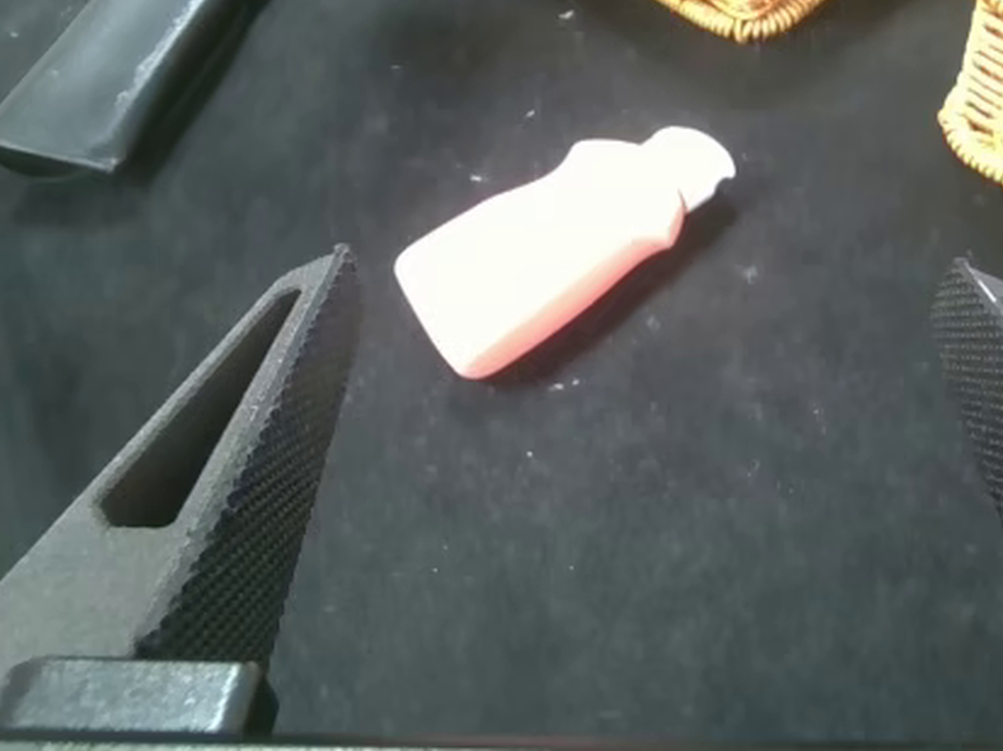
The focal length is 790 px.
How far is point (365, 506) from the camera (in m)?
0.26
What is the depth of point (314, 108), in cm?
35.5
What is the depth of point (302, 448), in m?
0.10
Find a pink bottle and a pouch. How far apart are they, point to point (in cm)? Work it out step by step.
Pink bottle: pixel (545, 253), depth ≈ 25.6 cm
Pouch: pixel (132, 35), depth ≈ 36.4 cm
Offset across the image ≈ 22.7 cm
Depth offset = 36.4 − 25.6 = 10.8 cm
Straight-line distance = √(offset across the image² + depth offset²) = √(22.7² + 10.8²) = 25.1 cm
